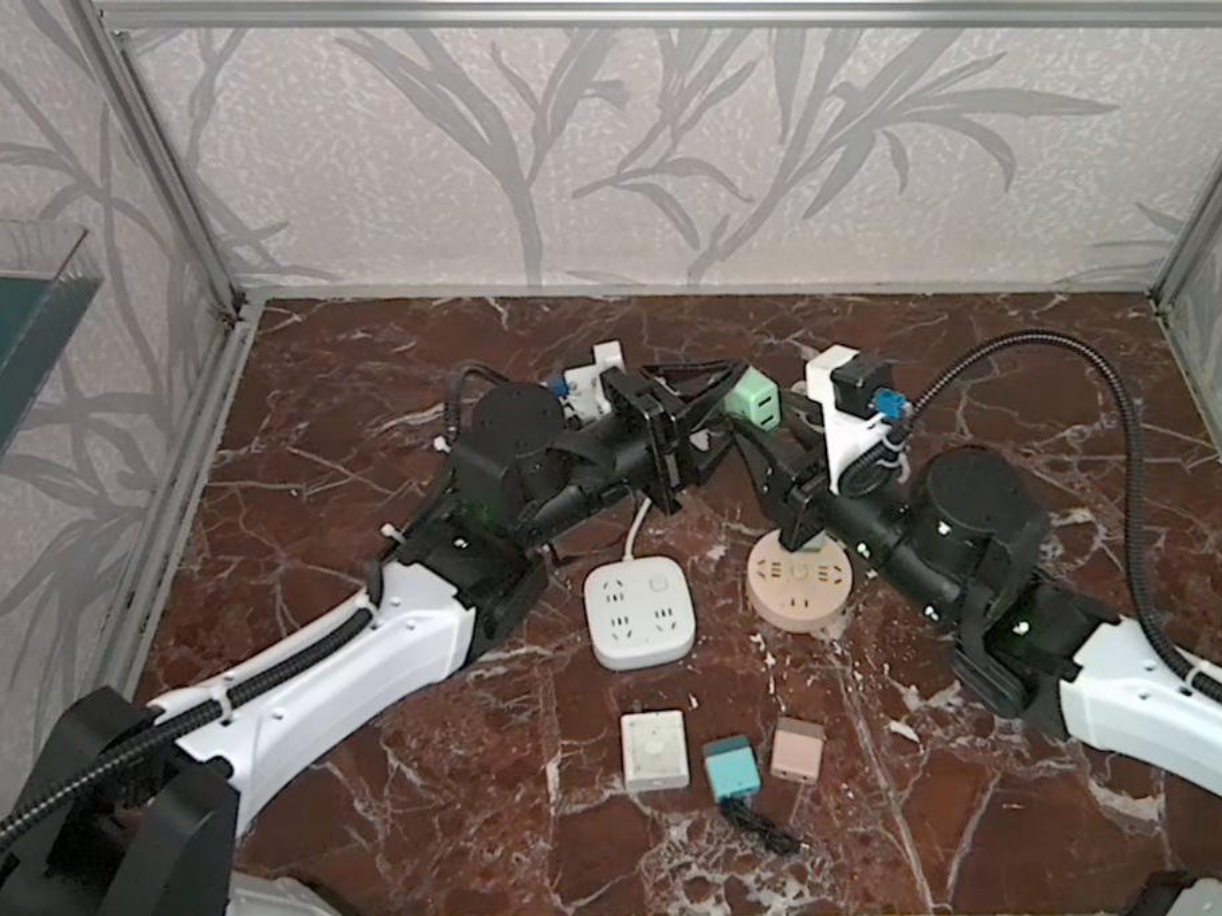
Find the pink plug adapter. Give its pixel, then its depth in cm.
(798, 751), 86.2 cm
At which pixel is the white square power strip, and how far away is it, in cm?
(641, 610), 93.5 cm
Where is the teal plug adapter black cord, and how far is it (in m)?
(731, 763), 0.852 m
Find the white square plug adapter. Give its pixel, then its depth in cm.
(654, 747), 85.3 cm
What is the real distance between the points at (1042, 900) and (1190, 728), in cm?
38.0
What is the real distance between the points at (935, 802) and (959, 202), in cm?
68.4
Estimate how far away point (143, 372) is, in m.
1.109
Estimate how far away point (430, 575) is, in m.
0.597
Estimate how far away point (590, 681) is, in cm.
92.3
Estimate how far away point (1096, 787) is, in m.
0.858
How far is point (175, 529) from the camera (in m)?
1.051
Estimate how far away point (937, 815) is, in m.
0.841
